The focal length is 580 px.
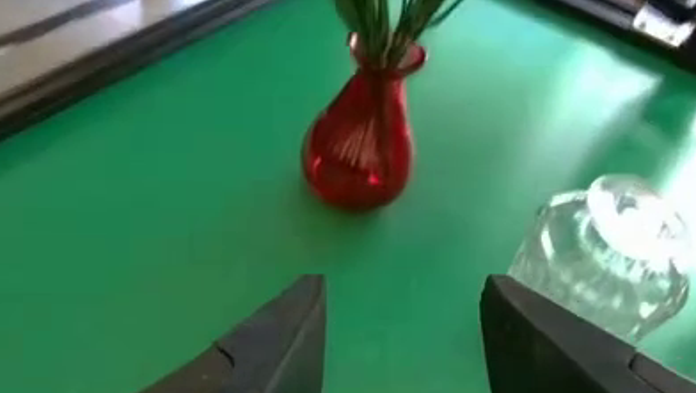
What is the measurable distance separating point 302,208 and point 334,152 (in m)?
0.043

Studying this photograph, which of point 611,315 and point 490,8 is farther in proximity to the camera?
point 490,8

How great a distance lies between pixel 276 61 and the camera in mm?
435

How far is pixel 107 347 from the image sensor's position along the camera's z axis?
0.256 metres

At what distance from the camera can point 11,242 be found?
0.924ft

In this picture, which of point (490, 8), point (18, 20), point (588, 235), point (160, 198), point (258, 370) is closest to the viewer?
point (258, 370)

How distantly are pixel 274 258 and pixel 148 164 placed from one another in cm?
10.0

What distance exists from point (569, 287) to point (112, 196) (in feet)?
0.785

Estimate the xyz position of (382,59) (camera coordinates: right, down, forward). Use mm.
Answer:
(17, -66, 278)

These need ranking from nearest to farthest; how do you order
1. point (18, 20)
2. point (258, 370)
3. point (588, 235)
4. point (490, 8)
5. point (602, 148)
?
point (258, 370)
point (588, 235)
point (602, 148)
point (490, 8)
point (18, 20)

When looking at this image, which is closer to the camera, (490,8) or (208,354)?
(208,354)

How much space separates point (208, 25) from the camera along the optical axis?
44.4cm

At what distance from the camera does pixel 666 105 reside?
0.515 metres

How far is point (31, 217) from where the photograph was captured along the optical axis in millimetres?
294

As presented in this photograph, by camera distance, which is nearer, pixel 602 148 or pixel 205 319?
pixel 205 319

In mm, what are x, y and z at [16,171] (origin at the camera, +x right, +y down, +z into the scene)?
(-183, -14, 313)

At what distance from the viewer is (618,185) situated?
25.6 centimetres

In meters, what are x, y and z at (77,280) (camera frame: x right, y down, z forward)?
(-0.131, 0.040, 0.275)

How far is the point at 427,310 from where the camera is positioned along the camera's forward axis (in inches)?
11.99

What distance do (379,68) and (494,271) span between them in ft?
0.449

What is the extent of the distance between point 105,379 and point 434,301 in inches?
6.53

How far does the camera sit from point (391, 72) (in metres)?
0.283

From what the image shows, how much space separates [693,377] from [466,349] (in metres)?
0.131
